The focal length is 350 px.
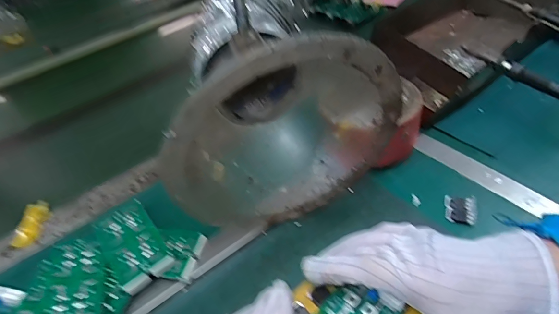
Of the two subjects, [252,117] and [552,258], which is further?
[252,117]

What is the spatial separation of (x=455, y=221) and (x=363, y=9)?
1.624 ft

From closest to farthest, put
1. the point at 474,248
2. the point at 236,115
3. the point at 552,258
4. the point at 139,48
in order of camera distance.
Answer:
the point at 552,258
the point at 474,248
the point at 236,115
the point at 139,48

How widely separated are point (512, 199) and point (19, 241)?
55.1 cm

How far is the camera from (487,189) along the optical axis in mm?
382

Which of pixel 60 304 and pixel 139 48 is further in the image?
pixel 139 48

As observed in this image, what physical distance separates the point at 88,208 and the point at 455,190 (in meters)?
0.436

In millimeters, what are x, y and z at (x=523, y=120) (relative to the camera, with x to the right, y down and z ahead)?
(326, -49, 469)

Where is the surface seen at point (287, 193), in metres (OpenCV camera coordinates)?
(0.009, 0.041, 0.388)

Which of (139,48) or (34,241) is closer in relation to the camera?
(34,241)

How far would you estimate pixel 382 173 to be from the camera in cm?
43.2

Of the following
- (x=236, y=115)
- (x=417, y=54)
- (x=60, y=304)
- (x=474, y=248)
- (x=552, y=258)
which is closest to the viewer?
(x=552, y=258)

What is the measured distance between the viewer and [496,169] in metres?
0.404

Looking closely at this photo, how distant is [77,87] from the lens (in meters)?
0.797

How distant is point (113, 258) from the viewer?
356mm

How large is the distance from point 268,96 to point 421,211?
0.222 m

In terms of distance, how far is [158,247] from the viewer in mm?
361

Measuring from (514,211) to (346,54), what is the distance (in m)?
0.255

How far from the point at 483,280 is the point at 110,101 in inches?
33.01

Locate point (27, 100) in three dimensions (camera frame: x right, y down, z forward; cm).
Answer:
(-52.5, -11.8, 73.0)

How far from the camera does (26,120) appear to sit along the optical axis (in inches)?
28.79

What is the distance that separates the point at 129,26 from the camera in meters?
0.826

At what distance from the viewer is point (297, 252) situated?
0.370 metres
